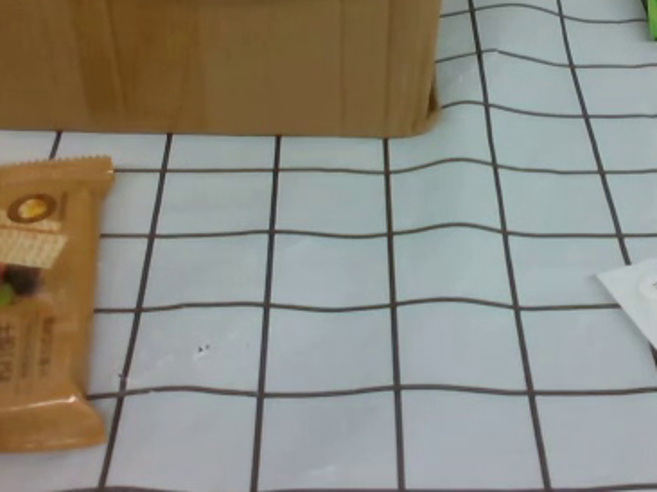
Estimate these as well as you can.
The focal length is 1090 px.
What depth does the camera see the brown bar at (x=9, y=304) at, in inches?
approximately 16.2 in
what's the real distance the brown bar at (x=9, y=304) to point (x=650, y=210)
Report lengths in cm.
approximately 26.8 cm
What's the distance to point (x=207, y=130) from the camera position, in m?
approximately 0.500 m
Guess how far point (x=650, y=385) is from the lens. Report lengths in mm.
approximately 406 mm
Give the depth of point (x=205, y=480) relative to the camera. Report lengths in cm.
approximately 37.6 cm
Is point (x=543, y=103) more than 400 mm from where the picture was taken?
yes
